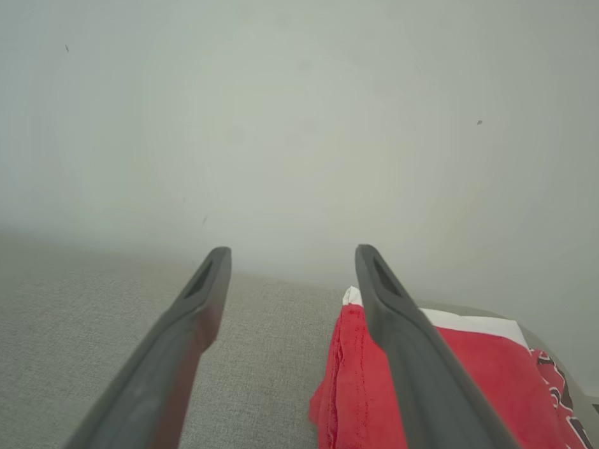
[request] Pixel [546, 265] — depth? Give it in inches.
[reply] 19.0 inches.
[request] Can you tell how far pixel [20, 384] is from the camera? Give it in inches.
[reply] Around 9.3 inches.
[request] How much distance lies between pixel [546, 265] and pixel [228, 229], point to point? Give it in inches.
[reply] About 20.6 inches.
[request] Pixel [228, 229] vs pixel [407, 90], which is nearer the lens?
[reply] Pixel [407, 90] sits closer.
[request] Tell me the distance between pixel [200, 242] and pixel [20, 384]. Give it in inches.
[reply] approx 13.3 inches
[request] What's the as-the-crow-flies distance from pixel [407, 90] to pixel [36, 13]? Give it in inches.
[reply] 21.1 inches
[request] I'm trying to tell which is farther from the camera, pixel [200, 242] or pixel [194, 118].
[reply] Looks like pixel [200, 242].
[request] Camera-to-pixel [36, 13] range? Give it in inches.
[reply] Its depth is about 17.8 inches.
